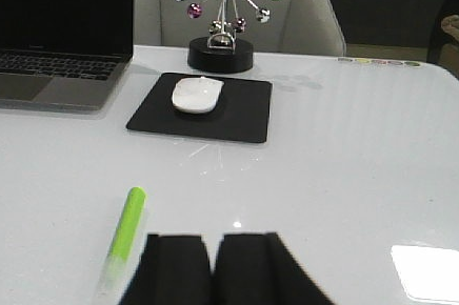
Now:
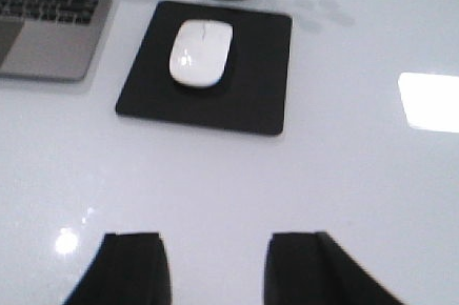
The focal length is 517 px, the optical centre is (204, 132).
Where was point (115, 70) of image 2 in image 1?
[125, 107]
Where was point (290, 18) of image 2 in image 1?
[270, 83]
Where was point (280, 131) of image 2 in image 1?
[264, 141]
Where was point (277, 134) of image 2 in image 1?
[262, 142]
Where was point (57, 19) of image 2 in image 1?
[80, 77]
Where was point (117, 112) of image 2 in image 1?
[127, 128]
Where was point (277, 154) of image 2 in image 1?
[262, 154]
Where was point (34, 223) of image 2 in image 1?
[54, 186]
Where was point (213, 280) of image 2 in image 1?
[207, 221]
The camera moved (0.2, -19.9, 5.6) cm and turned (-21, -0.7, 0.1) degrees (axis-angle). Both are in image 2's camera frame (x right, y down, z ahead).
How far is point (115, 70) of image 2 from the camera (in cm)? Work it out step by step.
Match in image 1: (125, 107)
Lens distortion: small
With the camera's turn undone = (125, 107) rotated by (21, 0.7, -0.1) degrees = (124, -95)
Disparity in y = -95 − 70 = -165 px
Pixels from centre = -95 − 132 = -227 px
Depth = (focal length × move down − pixels from centre × move ahead) ÷ disparity = (517 × (-19.9) − (-227) × 5.6) ÷ (-165) = (-10288.3 − (-1271.2)) ÷ (-165) = -9017.1 ÷ (-165) = 54.6 cm
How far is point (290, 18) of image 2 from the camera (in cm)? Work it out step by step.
Match in image 1: (270, 83)
Lens distortion: small
With the camera's turn undone = (270, 83) rotated by (21, 0.7, -0.1) degrees = (284, -125)
Disparity in y = -125 − 18 = -143 px
Pixels from centre = -125 − 132 = -257 px
Depth = (focal length × move down − pixels from centre × move ahead) ÷ disparity = (517 × (-19.9) − (-257) × 5.6) ÷ (-143) = (-10288.3 − (-1439.2)) ÷ (-143) = -8849.1 ÷ (-143) = 61.9 cm
